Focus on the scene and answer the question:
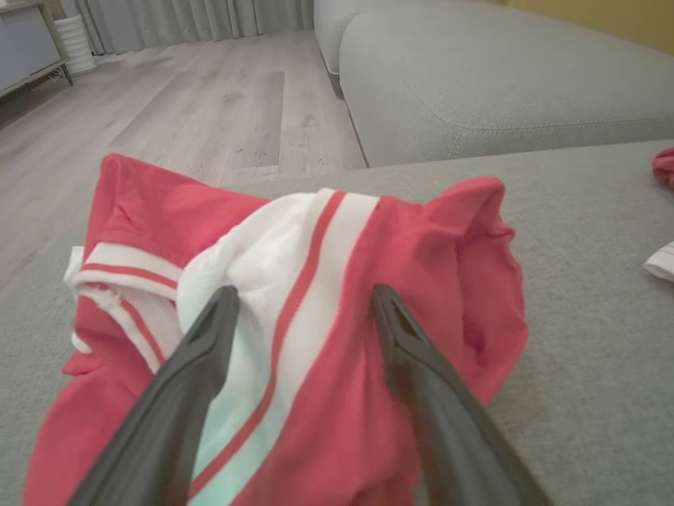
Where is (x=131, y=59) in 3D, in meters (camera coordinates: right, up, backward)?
(-1.616, 1.534, -2.588)

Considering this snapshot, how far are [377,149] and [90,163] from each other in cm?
111.3

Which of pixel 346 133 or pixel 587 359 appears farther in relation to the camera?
pixel 346 133

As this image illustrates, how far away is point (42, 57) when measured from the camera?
1.837 m

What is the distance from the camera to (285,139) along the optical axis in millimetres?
1287

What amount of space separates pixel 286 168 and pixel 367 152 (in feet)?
1.083

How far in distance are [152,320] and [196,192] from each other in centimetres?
5.6

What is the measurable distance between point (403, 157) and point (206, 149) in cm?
91.2

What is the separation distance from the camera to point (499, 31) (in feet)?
2.573

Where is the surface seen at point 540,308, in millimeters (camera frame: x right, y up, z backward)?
(106, -29, -188)

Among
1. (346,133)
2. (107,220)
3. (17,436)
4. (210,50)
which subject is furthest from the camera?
(210,50)

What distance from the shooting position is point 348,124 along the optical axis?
1371mm

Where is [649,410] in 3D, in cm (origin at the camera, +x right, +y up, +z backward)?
(13.0, -6.5, -14.6)

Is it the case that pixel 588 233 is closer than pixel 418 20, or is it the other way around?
pixel 588 233

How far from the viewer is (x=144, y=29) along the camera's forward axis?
2.803 metres

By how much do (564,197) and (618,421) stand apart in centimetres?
17.7

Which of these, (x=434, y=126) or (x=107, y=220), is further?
(x=434, y=126)

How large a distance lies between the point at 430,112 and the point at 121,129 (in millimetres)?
1464

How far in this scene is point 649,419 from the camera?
143 mm

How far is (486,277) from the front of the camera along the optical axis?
0.457 feet

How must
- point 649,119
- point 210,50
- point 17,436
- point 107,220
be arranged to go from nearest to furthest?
1. point 107,220
2. point 17,436
3. point 649,119
4. point 210,50

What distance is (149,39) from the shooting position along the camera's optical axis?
2.855 meters

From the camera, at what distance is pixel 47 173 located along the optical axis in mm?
1180
